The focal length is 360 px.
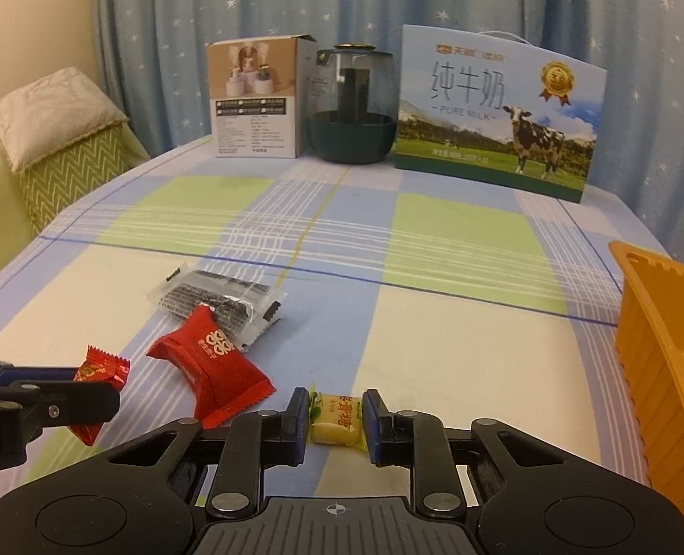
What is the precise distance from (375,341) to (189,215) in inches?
9.66

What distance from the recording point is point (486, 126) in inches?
16.12

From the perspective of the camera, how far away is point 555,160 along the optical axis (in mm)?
405

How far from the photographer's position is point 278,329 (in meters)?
0.219

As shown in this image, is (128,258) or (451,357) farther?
(128,258)

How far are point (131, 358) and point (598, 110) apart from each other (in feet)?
1.841

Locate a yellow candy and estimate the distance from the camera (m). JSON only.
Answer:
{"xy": [335, 418], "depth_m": 0.128}

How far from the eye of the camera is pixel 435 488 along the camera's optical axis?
2.29 inches

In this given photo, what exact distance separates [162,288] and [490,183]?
41.1 cm

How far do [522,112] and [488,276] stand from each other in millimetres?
268

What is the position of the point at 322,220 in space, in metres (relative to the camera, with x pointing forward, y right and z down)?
(0.333, -0.018, -0.053)

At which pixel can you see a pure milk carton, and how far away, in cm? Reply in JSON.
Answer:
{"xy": [496, 128], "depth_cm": 40.7}

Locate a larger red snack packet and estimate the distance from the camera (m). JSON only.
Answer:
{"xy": [214, 364], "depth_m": 0.165}

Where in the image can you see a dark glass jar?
[351, 108]

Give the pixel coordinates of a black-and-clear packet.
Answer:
(221, 301)

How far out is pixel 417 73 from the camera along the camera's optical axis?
39.6 cm

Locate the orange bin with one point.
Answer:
(670, 364)

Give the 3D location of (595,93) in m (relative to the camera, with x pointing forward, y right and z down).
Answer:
(0.338, 0.325, -0.247)

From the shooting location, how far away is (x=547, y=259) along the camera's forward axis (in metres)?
0.295

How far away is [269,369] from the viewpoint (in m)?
0.193

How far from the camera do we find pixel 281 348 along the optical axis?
20.6 centimetres

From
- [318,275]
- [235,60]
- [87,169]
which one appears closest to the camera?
[318,275]

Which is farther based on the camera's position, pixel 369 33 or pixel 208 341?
pixel 369 33
